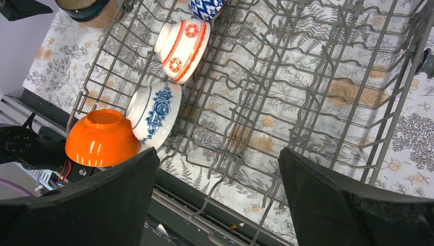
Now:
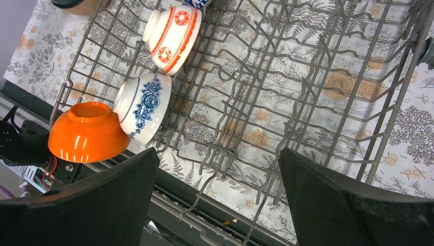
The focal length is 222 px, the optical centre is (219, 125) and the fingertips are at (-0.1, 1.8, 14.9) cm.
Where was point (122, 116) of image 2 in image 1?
[134, 123]
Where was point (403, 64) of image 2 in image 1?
[403, 73]
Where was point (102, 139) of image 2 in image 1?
[115, 144]
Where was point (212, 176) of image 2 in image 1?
[219, 181]
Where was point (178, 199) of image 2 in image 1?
[186, 203]
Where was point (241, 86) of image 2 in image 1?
[248, 94]
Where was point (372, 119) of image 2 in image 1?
[374, 125]
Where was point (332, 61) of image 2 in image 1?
[335, 70]
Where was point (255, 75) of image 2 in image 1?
[261, 84]
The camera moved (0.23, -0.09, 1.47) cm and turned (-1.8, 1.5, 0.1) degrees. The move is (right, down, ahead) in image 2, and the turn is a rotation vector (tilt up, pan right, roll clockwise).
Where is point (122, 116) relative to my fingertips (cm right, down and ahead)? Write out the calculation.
Same point in image 1: (134, 123)
Lens distortion: small
Without the rotation = (134, 123) rotated by (1.8, -1.5, -0.1) degrees = (127, 116)
Shift in x = 127 − 122 = 5 px, too small to triangulate
Depth by eye ≈ 31.5 cm
Right of the camera = (x − centre x) × depth / focal length = (122 − 219) × 31.5 / 222 = -13.8 cm
Down from the camera = (y − centre y) × depth / focal length = (116 − 125) × 31.5 / 222 = -1.3 cm
From the fingertips = (right, down, depth) − fingertips = (-13.8, -1.3, 31.5) − (-0.1, 1.8, 14.9) = (-13.7, -3.1, 16.6) cm
If I closed now, would that point be between the fingertips? no
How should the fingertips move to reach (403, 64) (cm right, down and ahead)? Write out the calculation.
Same point in image 1: (403, 73)
Lens distortion: small
Without the rotation = (403, 73) rotated by (1.8, -1.5, -0.1) degrees = (395, 66)
Shift in x = 395 − 403 = -8 px, too small to triangulate
Depth by eye ≈ 24.3 cm
Right of the camera ≈ 20.4 cm
Down from the camera ≈ -6.8 cm
From the fingertips = (right, down, depth) − fingertips = (20.4, -6.8, 24.3) − (-0.1, 1.8, 14.9) = (20.5, -8.6, 9.4) cm
If I closed now, would that point be between the fingertips? no
